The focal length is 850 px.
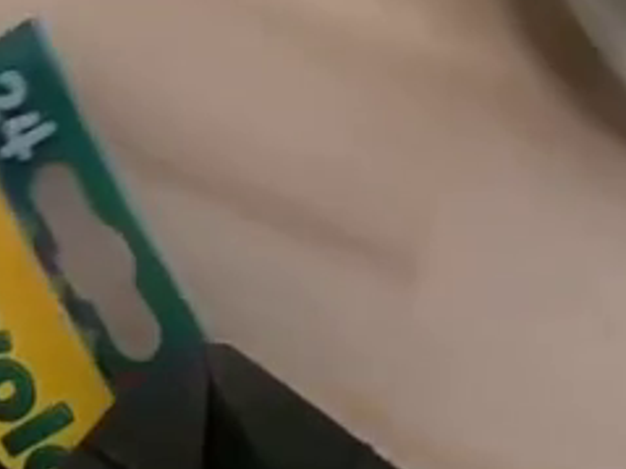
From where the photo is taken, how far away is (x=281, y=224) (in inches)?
5.29

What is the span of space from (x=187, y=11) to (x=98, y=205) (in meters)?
0.034

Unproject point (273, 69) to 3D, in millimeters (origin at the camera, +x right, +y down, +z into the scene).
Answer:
(-7, -26, 134)

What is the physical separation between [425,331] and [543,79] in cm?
4.4

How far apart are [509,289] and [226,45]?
5.9 cm

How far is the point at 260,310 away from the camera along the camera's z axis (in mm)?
133

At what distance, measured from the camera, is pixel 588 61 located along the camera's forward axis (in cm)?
14.8

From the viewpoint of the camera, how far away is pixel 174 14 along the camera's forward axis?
0.130m

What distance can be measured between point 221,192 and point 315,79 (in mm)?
23

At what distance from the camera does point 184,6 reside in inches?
5.14

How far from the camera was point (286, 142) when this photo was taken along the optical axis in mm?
135

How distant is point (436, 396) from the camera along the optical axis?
5.53 inches

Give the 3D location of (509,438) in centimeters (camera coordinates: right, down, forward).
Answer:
(3.0, 3.2, 14.4)

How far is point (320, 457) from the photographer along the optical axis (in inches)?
2.95

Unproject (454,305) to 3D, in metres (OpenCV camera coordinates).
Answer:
(0.021, 0.011, 0.142)

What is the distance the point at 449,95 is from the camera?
0.466 ft
